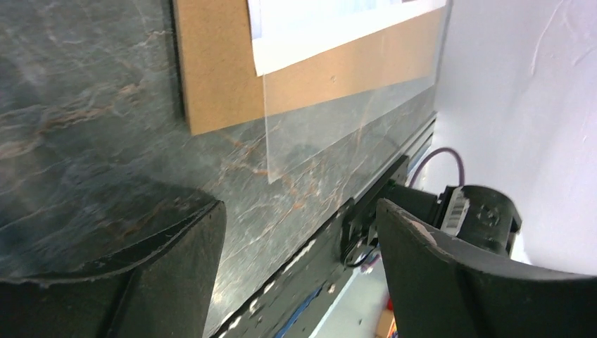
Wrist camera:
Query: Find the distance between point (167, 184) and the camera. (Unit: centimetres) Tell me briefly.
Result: Seen from the camera, point (167, 184) lies at a depth of 12.4 cm.
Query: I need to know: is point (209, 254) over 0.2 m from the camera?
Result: No.
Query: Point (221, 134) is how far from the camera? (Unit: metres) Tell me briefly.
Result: In this image, the depth of point (221, 134) is roughly 0.141 m.
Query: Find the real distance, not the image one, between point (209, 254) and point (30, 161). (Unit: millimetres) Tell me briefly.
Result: The real-world distance between point (209, 254) and point (30, 161) is approximately 65 mm.
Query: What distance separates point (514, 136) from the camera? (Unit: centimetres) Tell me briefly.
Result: Point (514, 136) lies at roughly 54.2 cm from the camera.
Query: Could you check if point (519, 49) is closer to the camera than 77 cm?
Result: Yes.
